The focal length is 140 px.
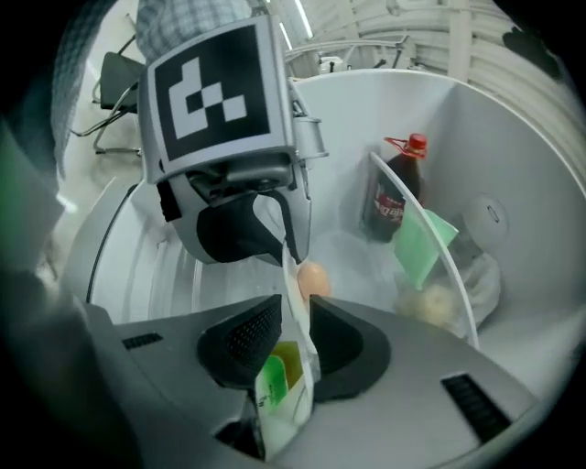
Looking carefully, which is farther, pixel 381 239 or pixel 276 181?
pixel 381 239

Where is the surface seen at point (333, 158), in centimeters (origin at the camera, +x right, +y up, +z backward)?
(7.7, 13.8, -24.2)

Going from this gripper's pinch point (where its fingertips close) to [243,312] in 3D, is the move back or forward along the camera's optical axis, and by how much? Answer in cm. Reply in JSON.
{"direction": "back", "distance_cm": 4.8}

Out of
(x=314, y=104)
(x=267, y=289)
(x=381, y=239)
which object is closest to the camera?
(x=314, y=104)

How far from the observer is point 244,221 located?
0.136 meters

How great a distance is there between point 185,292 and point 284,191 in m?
0.237

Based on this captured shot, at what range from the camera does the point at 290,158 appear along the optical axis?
0.238 ft

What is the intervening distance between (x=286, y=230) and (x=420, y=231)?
20.0cm

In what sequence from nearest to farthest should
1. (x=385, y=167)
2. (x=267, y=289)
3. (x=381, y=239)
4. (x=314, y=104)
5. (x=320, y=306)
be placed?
(x=320, y=306) → (x=314, y=104) → (x=385, y=167) → (x=381, y=239) → (x=267, y=289)

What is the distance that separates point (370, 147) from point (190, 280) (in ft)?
1.362

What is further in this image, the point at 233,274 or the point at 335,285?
the point at 233,274

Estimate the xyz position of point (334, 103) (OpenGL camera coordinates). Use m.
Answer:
(0.061, 0.187, -0.157)

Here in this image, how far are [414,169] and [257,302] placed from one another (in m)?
0.289

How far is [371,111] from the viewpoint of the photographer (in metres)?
0.166

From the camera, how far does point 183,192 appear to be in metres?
0.072

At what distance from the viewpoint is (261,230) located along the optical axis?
0.149 meters

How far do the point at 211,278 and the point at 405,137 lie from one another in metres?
0.641

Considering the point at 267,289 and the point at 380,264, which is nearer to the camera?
the point at 380,264

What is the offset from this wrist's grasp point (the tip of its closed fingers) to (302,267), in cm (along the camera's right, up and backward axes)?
(1.9, 0.9, -6.1)

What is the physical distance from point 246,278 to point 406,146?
0.572 meters

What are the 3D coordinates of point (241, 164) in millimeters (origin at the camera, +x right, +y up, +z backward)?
(-29, 38, -72)

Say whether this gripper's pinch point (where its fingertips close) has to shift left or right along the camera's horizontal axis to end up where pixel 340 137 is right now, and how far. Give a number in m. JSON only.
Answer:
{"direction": "right", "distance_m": 0.087}

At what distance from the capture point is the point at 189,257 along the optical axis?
0.223 meters

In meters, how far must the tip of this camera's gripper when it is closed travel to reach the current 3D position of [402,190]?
0.226

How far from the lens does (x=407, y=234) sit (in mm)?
204

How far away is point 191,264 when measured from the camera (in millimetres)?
222

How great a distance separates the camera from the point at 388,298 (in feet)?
1.104
